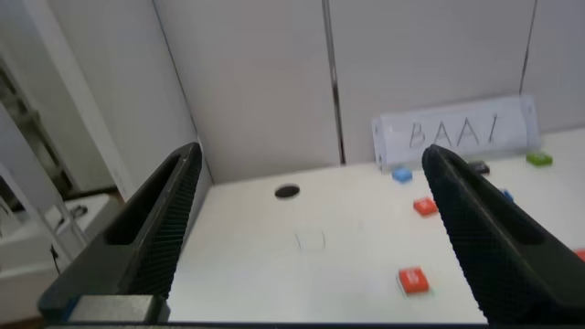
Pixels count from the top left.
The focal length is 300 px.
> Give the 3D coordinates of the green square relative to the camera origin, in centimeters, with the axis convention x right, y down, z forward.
(50.4, -1.0, 58.9)
